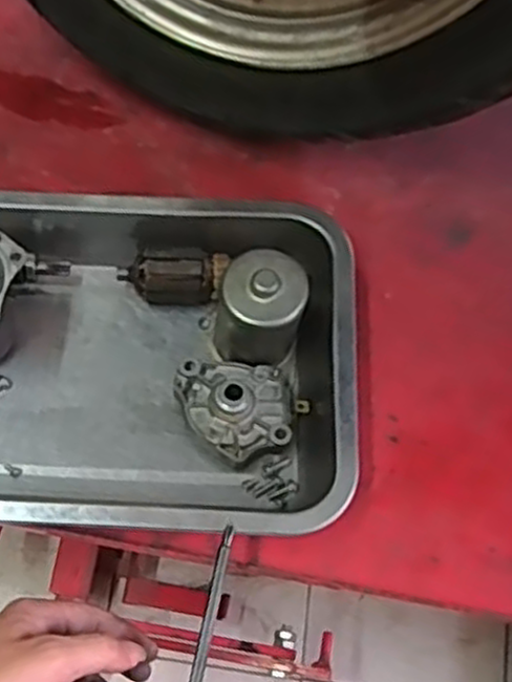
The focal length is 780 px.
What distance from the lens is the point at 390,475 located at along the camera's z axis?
0.50m

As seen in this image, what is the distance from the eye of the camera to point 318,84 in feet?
1.69

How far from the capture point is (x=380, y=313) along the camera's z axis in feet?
1.80

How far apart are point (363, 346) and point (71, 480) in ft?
0.69

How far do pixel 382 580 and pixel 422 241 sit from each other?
0.23 m

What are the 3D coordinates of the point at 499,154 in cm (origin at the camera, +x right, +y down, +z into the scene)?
(16.2, -12.0, 61.0)

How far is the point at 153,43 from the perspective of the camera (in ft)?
1.72

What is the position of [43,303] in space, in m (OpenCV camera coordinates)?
(-0.141, -0.023, 0.518)

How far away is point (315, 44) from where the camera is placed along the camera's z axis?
1.652 feet

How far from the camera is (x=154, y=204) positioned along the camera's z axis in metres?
0.51

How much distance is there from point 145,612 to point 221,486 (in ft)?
1.11

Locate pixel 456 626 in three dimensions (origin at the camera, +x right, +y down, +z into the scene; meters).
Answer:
(0.200, 0.289, 0.785)

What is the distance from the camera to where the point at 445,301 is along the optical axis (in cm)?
56.1

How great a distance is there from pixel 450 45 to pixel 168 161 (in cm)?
19.7

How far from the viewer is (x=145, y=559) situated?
0.74m

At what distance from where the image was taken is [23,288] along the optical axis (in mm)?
519

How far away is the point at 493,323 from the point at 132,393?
0.24m

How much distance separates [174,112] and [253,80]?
0.09 meters
